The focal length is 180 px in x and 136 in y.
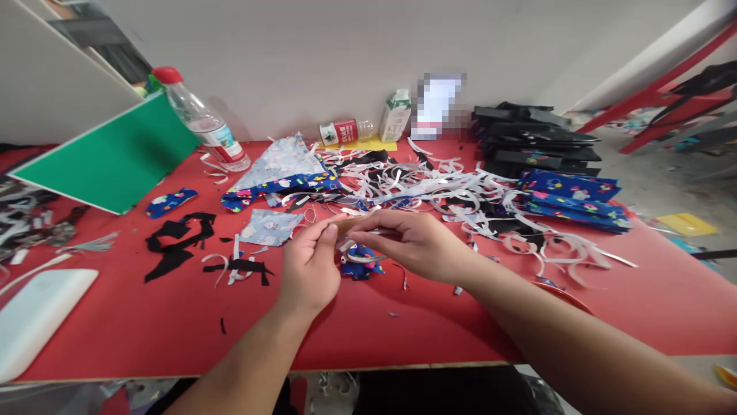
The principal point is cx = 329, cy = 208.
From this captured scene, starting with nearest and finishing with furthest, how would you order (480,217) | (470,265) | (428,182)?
(470,265)
(480,217)
(428,182)

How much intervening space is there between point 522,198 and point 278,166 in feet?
1.540

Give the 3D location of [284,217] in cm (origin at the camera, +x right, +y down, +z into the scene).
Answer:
(-8.1, 2.1, 32.1)

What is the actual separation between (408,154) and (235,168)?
16.28 inches

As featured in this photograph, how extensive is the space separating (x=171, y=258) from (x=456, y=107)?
2.292 feet

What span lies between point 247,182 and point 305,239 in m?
0.248

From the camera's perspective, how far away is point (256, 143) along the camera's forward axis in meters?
0.542

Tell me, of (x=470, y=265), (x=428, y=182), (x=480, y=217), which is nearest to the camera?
(x=470, y=265)

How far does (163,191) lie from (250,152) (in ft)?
0.829

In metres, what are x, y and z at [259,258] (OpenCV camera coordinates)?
(-0.111, 0.105, 0.282)

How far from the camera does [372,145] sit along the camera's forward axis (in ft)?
1.525

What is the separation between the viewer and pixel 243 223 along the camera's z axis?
32.9 centimetres

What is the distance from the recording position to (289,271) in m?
0.176

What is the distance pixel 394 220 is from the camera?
0.182 metres

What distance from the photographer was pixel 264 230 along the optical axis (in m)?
0.313

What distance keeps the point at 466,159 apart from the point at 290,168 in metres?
0.406

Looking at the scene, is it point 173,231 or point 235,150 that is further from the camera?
point 235,150

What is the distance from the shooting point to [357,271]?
0.253 meters

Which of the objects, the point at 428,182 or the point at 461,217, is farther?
the point at 428,182

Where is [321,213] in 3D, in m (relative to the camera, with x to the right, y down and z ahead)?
(-0.016, 0.012, 0.333)

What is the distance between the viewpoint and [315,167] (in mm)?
389

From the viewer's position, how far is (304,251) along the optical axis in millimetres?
185
